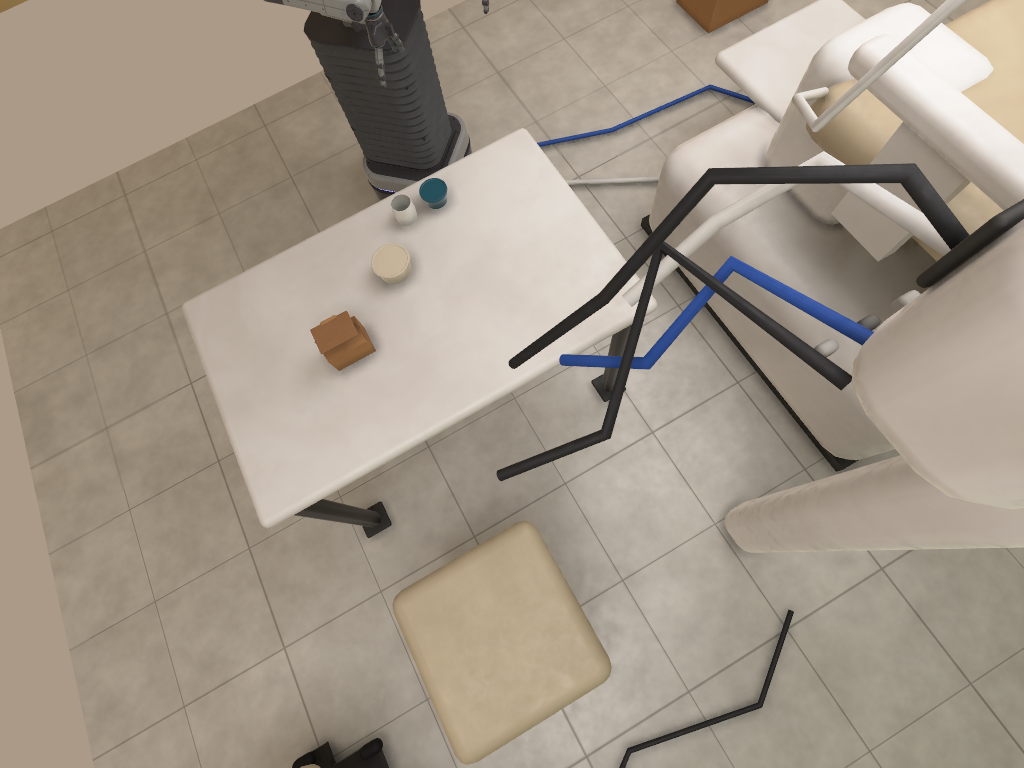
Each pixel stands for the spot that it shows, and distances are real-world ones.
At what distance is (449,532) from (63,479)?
190.3cm

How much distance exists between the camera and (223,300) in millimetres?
1714

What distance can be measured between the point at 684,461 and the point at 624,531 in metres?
0.399

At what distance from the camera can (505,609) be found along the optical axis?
5.048ft

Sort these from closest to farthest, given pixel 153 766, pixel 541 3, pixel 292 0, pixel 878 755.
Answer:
pixel 292 0
pixel 878 755
pixel 153 766
pixel 541 3

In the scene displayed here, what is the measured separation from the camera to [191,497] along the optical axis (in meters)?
2.370

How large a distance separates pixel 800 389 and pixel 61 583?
3286mm

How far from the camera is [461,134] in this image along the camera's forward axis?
101.41 inches

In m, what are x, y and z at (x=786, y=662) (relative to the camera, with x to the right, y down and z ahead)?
(1.039, 1.054, 1.943)

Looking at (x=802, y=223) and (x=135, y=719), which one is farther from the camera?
(x=135, y=719)

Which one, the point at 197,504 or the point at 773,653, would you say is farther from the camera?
the point at 197,504

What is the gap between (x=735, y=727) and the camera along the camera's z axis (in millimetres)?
1893

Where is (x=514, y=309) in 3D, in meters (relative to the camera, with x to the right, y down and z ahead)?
(0.008, -0.233, 1.603)

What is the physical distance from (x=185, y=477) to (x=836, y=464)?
2880mm

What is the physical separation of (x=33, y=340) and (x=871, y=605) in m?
4.142

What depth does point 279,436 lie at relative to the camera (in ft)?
5.057

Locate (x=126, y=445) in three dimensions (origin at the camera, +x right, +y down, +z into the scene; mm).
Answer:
(-1865, 298, 2484)

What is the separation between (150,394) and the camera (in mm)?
2560

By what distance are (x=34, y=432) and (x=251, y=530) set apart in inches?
51.37

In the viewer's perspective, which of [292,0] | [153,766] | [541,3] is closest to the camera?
[292,0]

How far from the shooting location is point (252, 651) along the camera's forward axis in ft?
6.997

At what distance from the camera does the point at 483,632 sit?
1.524 metres

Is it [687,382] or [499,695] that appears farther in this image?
[687,382]
